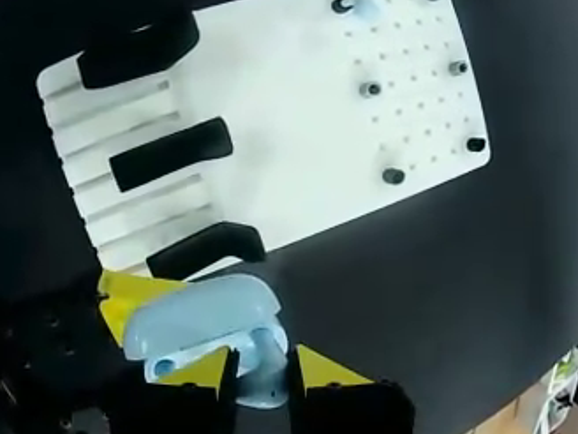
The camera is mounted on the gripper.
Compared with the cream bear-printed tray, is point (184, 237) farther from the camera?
Not in this picture
Find the open case. Give the pixel, then the depth in cm.
(198, 320), 10.2 cm
